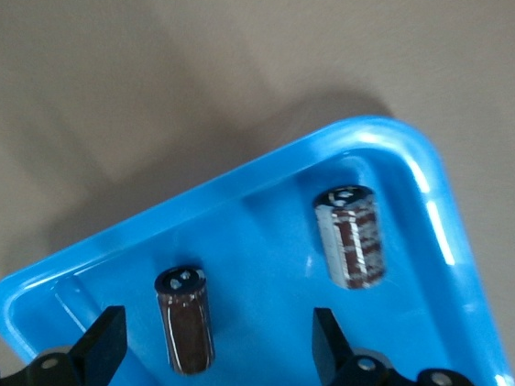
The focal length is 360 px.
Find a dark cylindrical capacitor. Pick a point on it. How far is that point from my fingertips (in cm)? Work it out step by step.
Where the fingertips would meet: at (218, 329), depth ≈ 16.4 cm
Dark cylindrical capacitor: at (181, 296), depth ≈ 19.1 cm
Forward = object depth − fingertip depth = 19.1 − 16.4 = 2.7 cm
Right of the fingertips ≈ -2.2 cm
Down from the fingertips ≈ -0.8 cm
Straight-line distance = √(forward² + right² + down²) = √(2.7² + (-2.2)² + (-0.8)²) = 3.6 cm
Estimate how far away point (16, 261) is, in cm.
22.9
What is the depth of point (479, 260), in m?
0.199
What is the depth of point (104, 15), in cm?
16.7
